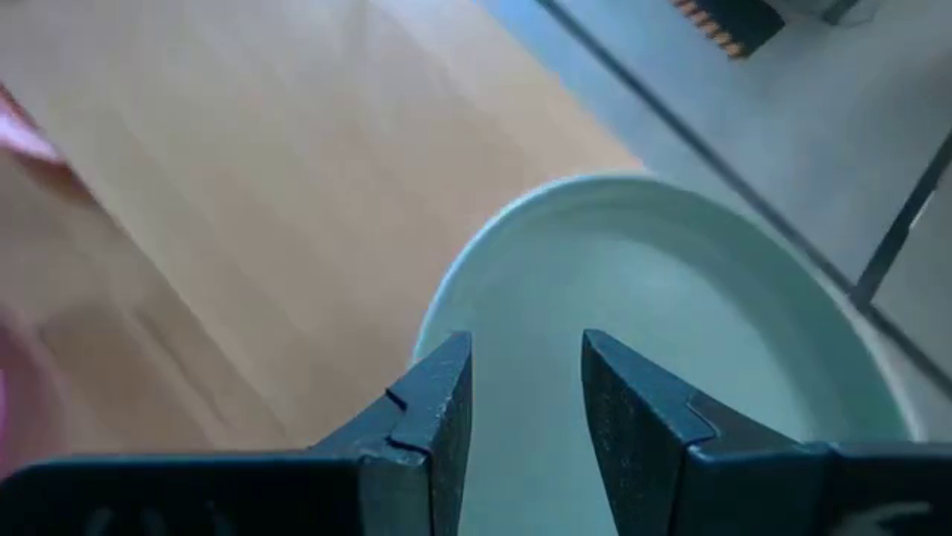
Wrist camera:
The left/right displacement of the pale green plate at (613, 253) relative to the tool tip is 4.1 centimetres to the right.
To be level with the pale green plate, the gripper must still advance 9.1 centimetres.
